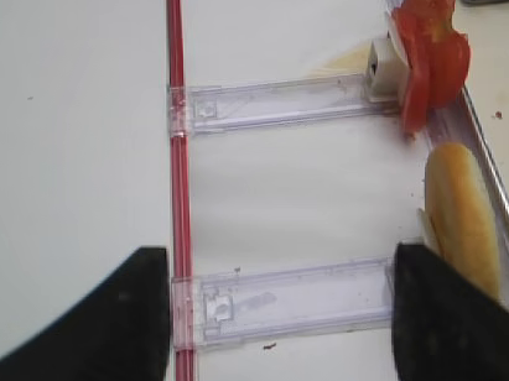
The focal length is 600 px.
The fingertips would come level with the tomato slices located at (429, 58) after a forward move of 26 cm.
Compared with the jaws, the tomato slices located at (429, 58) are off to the right.
